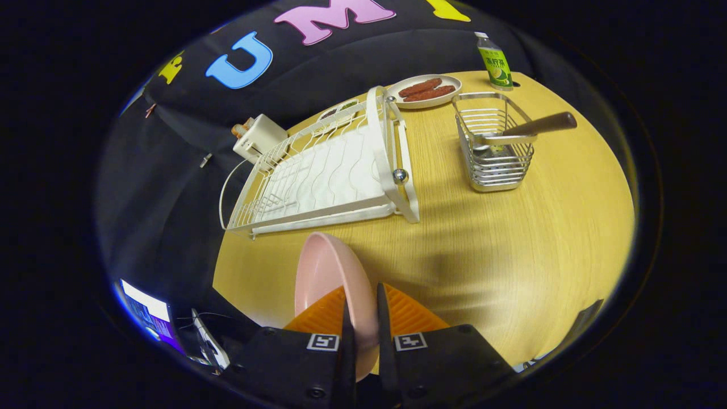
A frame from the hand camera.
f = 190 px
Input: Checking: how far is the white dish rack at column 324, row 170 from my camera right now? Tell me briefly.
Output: I'd say 36.7cm.
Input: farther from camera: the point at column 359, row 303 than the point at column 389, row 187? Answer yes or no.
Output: No
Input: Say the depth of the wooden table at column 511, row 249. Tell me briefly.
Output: Close to 15.5cm.
